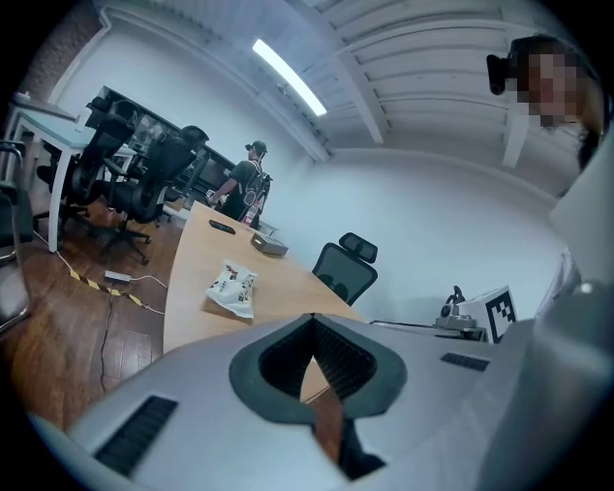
Q1. What's the camera's distance to pixel x=426, y=286? Tell me briefly.
A1. Looks like 113 cm.

Q2. Check the photo: how much farther is pixel x=433, y=250 than the pack at pixel x=231, y=288? Tell me briefly.
A2. Pixel x=433, y=250 is 87 cm farther back.

Q3. Pixel x=283, y=296 vs pixel x=418, y=158: is the first one farther from the camera?
A3. nope

Q4. Tell me the distance from the camera to pixel x=411, y=142. Tell me briefly.
A4. Maybe 150 cm.

Q5. Which of pixel x=248, y=124 and pixel x=255, y=265 is at the greater distance from the camera? Tell me briefly.
A5. Pixel x=248, y=124 is further away.

Q6. Next, the distance between the pack at pixel x=231, y=288 and pixel x=411, y=142. Tell me briefly.
A6. approx 251 cm

